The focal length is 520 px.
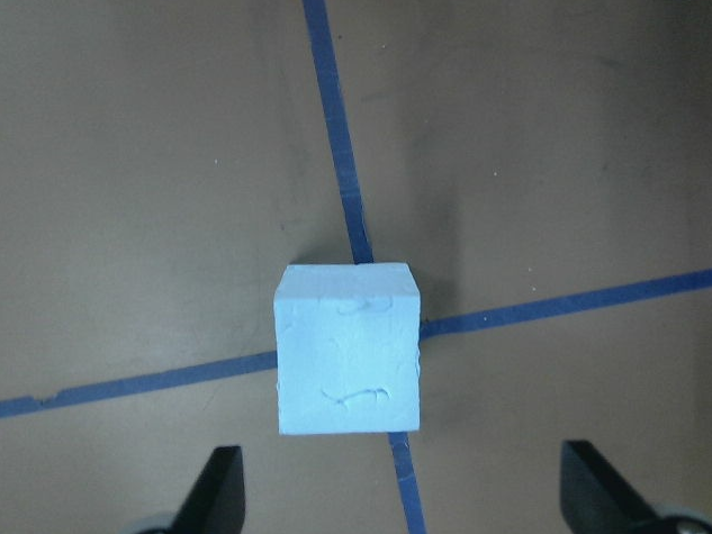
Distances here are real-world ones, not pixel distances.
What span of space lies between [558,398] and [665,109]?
0.507ft

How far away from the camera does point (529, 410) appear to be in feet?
0.927

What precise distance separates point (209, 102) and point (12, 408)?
0.196 metres

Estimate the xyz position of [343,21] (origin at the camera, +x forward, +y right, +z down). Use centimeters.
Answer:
(23.7, -0.6, -11.1)

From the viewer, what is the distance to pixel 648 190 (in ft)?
0.836

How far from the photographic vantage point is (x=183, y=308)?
269 mm

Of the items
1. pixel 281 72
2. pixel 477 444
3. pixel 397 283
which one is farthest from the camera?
pixel 477 444

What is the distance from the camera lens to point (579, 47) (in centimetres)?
24.0

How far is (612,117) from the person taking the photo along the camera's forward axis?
247 millimetres

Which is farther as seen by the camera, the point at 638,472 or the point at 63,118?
the point at 638,472

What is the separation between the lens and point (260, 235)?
0.260 meters

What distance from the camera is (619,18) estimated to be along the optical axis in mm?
237

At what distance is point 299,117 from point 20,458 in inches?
9.50

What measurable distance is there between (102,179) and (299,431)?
0.153 meters

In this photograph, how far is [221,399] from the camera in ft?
0.921

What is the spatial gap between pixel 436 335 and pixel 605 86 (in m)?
0.145

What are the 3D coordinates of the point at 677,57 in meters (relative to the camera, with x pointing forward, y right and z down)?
(0.241, 0.150, -0.097)

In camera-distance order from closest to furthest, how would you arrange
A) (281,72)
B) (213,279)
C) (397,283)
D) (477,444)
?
(397,283) → (281,72) → (213,279) → (477,444)

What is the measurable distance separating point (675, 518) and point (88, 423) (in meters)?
0.278

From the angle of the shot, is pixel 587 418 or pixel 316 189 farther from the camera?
pixel 587 418

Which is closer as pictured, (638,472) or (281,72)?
(281,72)

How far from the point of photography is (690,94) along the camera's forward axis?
244 mm

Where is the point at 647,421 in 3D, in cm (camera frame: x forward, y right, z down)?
(28.4, 15.9, 8.4)
